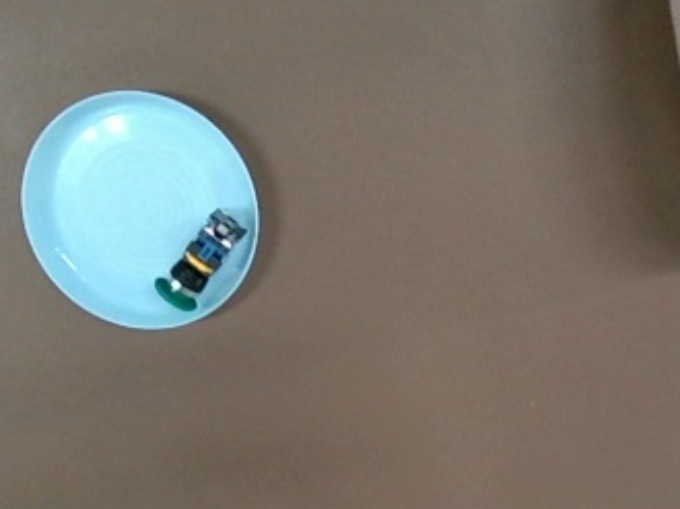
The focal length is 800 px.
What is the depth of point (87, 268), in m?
0.65
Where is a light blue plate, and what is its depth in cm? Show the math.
Pixel: (126, 172)
Endpoints: (140, 91), (140, 328)
Span in pixels = 328 - 91 = 237 px
Physical span ≈ 18.4 cm
Depth = focal length × physical span / span in pixels = 800 × 18.4 / 237 = 62.1 cm
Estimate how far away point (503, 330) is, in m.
0.67
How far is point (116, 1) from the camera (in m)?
0.59
